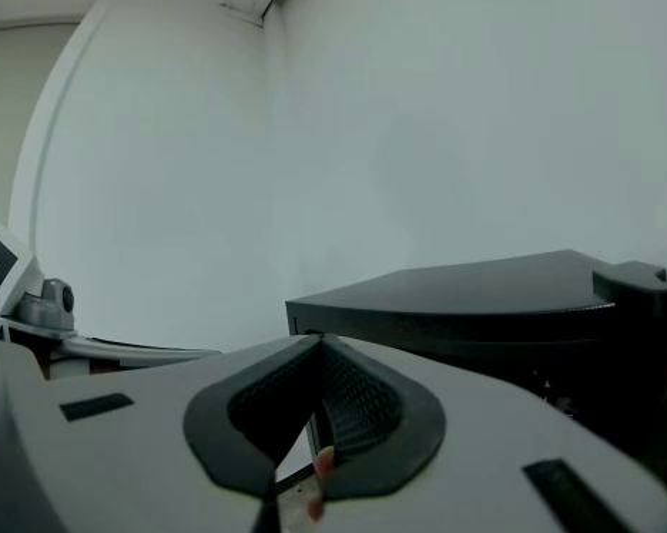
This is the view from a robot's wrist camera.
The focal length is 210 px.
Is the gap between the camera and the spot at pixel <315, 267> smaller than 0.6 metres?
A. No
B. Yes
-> A
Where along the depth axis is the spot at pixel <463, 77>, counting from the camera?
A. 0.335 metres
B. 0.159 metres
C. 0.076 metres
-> A
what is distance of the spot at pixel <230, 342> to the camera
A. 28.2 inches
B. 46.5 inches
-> A
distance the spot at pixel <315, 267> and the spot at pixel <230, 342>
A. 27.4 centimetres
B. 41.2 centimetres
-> B
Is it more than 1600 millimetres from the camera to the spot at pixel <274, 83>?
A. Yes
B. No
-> B
